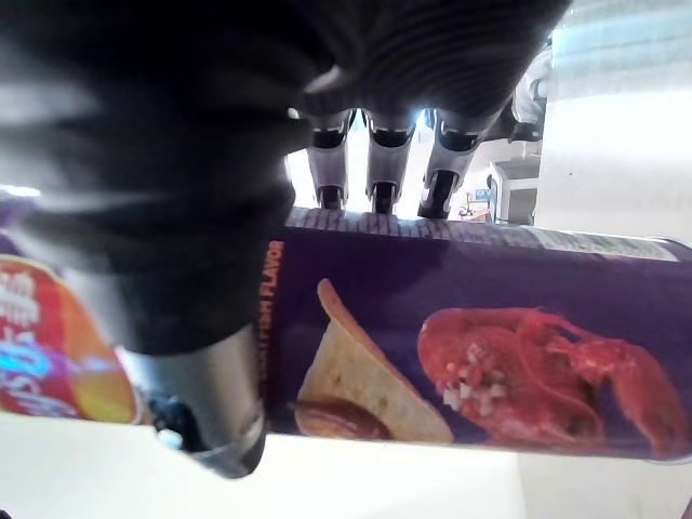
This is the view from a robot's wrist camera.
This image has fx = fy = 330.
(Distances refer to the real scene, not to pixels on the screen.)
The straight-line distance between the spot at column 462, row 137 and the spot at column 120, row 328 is 10 centimeters.
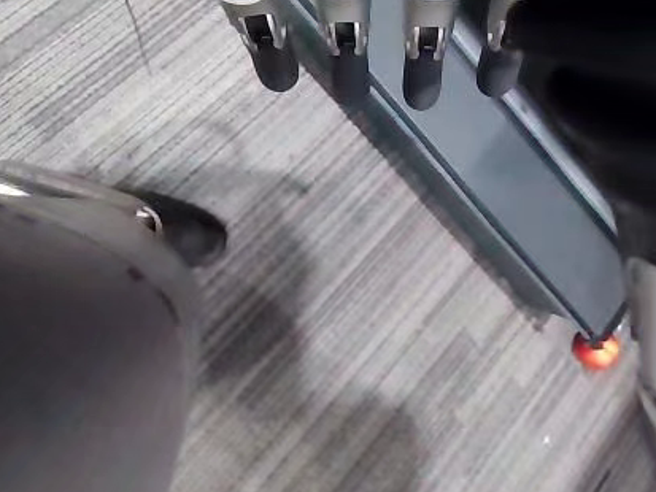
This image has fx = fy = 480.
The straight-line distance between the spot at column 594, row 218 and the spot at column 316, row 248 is 31 centimeters.
